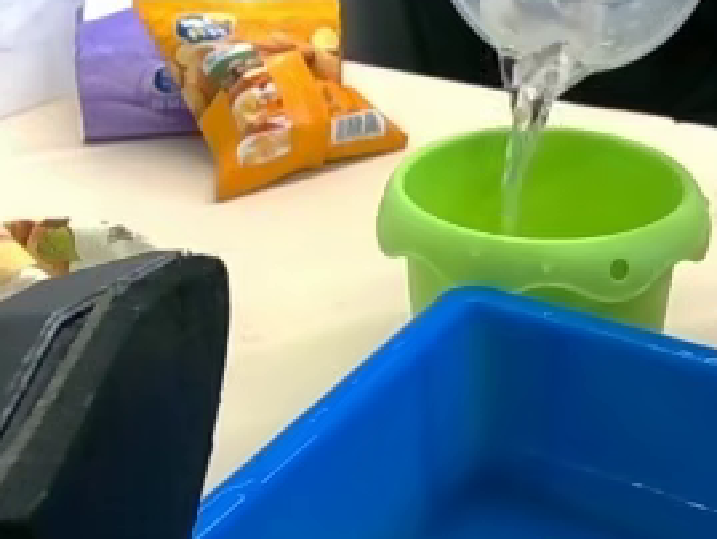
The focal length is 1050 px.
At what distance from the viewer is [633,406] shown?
30.6 cm

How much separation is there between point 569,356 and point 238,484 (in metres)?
0.12

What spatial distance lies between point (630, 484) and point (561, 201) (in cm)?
14.0

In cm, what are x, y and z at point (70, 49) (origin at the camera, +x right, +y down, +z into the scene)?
(-20.0, -15.3, 78.9)

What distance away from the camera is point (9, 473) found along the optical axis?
64 millimetres

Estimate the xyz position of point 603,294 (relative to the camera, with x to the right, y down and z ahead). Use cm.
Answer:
(7.8, 0.8, 32.9)

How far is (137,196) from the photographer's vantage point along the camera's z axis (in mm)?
625

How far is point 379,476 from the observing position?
294 millimetres

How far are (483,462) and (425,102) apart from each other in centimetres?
45.4

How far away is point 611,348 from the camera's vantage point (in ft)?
1.00

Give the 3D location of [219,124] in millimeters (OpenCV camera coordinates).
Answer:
(-78, -82, 628)

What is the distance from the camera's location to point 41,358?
0.240ft

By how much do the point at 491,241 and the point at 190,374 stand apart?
254mm

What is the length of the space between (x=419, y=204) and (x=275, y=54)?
0.27 meters

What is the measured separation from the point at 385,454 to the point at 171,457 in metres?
0.22

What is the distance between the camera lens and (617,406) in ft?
1.01

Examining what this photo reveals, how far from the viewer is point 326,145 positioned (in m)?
0.64

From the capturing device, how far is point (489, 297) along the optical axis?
327mm
